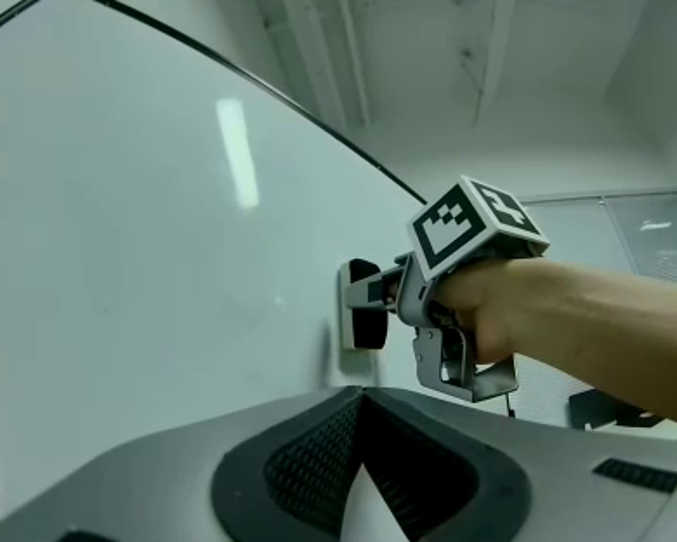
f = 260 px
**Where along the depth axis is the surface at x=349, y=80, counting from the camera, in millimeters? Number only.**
1941

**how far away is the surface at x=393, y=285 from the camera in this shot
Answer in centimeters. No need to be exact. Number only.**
24

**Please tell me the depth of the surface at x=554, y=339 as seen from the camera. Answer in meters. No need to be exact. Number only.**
0.12

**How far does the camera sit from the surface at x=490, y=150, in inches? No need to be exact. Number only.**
76

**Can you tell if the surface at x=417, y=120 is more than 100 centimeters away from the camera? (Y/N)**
Y

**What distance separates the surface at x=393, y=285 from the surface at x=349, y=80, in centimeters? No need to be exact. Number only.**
237

